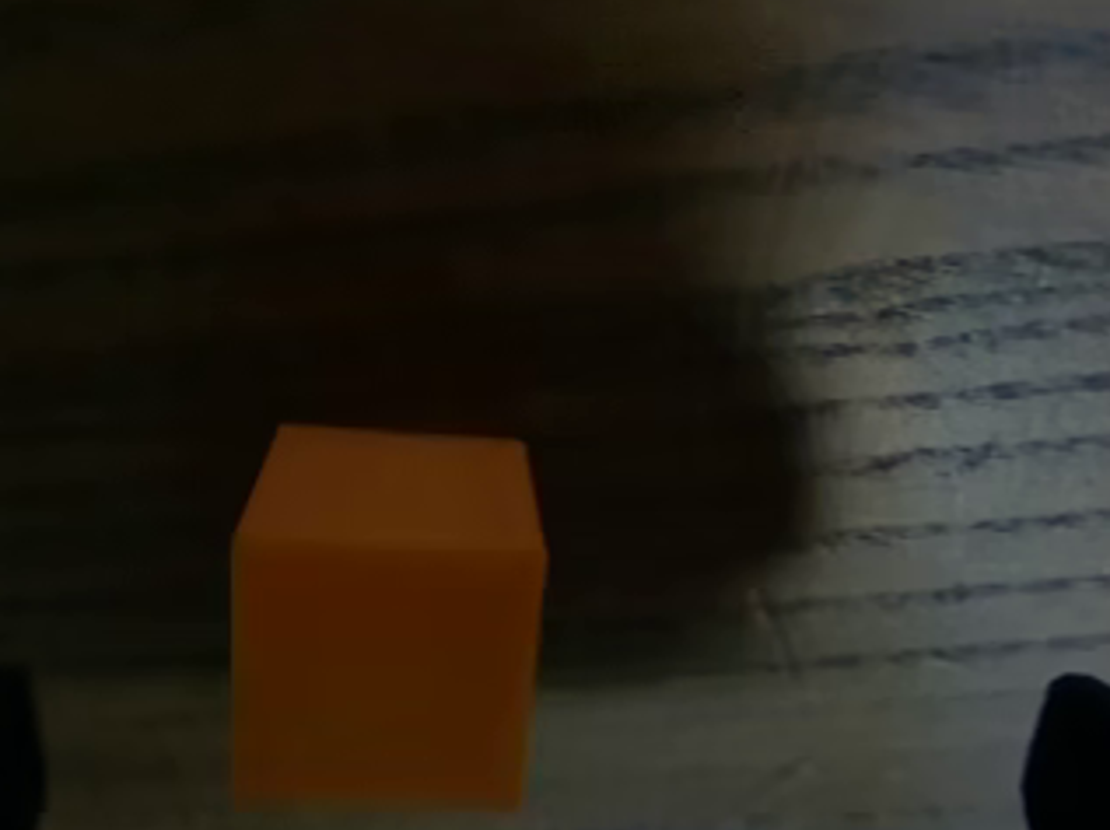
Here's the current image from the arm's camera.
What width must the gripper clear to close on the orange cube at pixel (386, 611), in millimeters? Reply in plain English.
The true width of the orange cube at pixel (386, 611) is 25 mm.
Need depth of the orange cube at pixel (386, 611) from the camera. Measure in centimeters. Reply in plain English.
The orange cube at pixel (386, 611) lies at roughly 9.4 cm from the camera.
